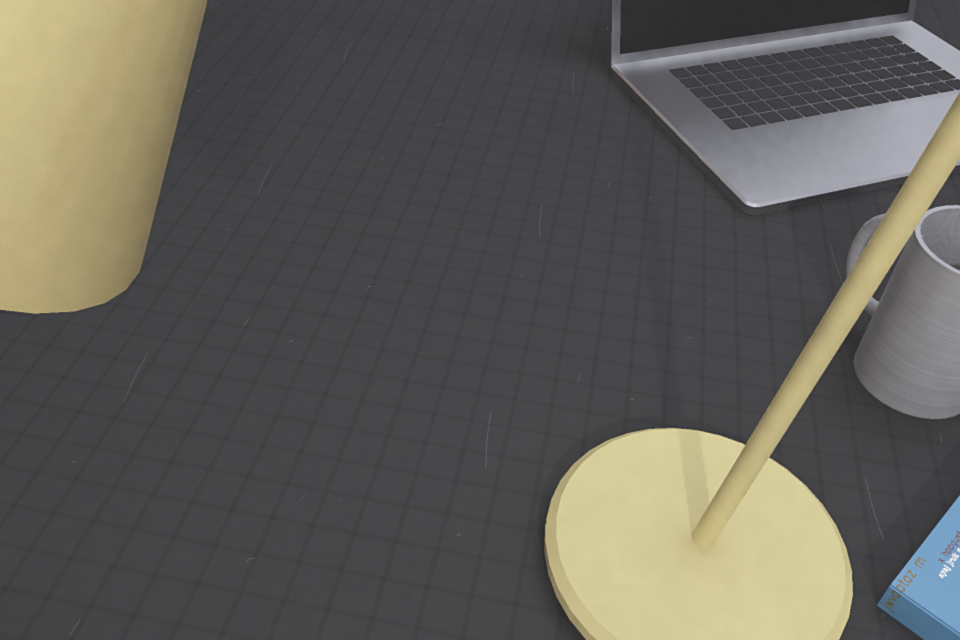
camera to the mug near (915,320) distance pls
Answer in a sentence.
Measured from the camera, the mug near (915,320) is 52.8 centimetres away.
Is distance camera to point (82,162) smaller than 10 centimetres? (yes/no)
No.
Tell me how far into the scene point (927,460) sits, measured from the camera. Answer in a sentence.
The estimated depth of point (927,460) from the camera is 53.8 centimetres.
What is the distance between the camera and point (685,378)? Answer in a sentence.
Measured from the camera, point (685,378) is 57.9 centimetres away.
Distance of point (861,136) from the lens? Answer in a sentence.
Point (861,136) is at a depth of 78.3 centimetres.
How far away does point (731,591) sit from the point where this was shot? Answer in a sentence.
Seen from the camera, point (731,591) lies at a depth of 44.8 centimetres.
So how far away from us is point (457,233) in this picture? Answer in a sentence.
Judging by eye, point (457,233) is 67.9 centimetres from the camera.
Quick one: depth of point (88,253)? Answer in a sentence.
From the viewpoint of this photo, point (88,253) is 18.3 centimetres away.
